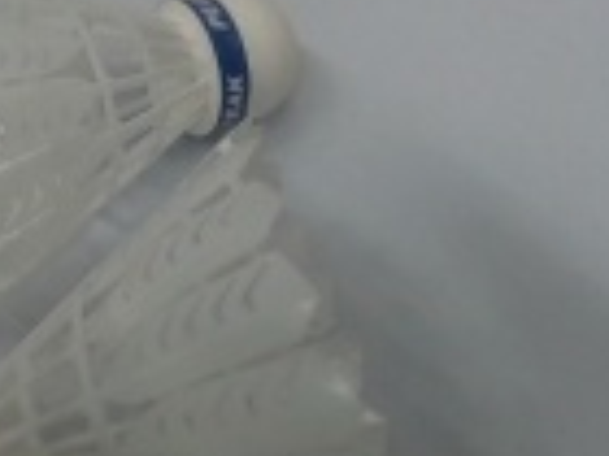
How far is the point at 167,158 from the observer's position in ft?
0.583

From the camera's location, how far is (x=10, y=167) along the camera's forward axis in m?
0.132

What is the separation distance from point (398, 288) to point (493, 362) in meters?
0.020

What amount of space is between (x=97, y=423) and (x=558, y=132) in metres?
0.110

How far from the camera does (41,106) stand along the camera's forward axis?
5.34 inches

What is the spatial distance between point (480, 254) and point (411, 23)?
0.172 ft

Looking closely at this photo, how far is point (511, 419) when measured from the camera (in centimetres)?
16.5

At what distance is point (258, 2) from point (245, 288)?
76 millimetres

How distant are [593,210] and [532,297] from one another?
2.2cm

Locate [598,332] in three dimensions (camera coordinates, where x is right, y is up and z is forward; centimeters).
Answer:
(4.9, -1.8, 17.3)

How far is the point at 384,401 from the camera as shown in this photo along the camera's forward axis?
164 mm

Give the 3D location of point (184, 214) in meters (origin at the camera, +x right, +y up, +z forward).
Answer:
(-0.016, 0.002, 0.123)

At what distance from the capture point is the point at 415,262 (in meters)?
0.176

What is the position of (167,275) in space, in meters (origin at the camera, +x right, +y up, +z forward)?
(-0.018, -0.006, 0.120)

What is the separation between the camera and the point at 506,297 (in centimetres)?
17.4

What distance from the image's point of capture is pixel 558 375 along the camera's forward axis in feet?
0.555

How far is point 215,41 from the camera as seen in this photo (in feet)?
0.541
